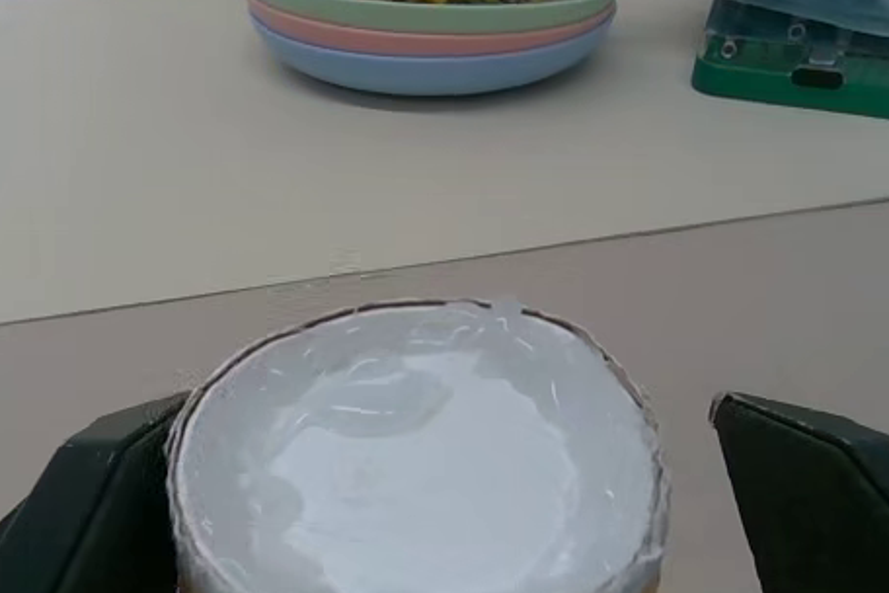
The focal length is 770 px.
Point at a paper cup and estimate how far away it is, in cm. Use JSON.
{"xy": [420, 486], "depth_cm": 7.7}
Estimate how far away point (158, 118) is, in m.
0.364
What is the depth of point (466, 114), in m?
0.352
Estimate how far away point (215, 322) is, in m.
0.234
